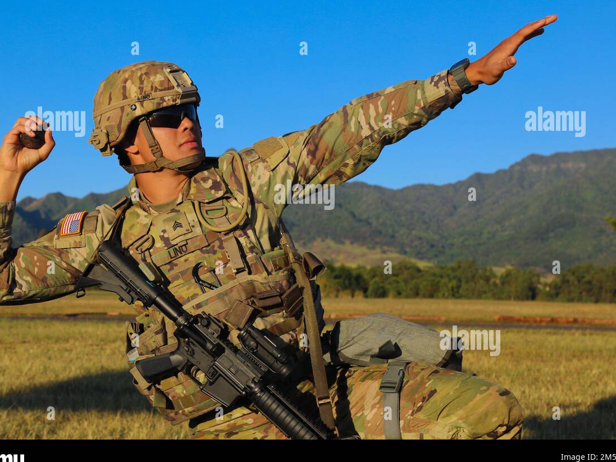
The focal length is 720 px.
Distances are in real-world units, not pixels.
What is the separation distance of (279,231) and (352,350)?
0.90 metres

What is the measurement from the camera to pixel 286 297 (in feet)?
14.1

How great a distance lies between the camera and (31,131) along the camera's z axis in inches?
173

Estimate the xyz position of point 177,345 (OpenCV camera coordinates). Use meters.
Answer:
(-0.78, 0.69, 4.31)

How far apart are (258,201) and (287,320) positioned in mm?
780

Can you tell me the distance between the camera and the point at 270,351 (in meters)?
4.13

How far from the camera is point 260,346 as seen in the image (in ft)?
13.6

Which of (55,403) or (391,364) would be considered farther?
(55,403)

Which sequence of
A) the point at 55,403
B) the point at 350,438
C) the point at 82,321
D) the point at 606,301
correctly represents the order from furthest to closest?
the point at 606,301 → the point at 82,321 → the point at 55,403 → the point at 350,438

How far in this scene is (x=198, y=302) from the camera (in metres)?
4.35

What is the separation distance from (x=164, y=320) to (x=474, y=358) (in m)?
12.0

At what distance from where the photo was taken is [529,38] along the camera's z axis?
3.79 meters

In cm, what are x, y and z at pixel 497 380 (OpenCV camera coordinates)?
(319, 253, 1216)

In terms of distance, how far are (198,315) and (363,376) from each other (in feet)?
3.50

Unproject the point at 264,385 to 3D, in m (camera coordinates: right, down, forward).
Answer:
(-0.25, 0.89, 4.13)

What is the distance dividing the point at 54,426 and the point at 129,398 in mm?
2020

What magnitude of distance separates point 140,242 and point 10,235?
0.78 meters

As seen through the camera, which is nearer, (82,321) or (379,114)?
(379,114)

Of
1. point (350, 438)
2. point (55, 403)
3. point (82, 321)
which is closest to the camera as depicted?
point (350, 438)

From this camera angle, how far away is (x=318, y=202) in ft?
16.3

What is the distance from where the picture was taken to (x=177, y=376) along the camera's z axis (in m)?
4.41

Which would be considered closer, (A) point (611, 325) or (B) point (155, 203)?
(B) point (155, 203)

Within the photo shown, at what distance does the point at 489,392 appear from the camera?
3.88m
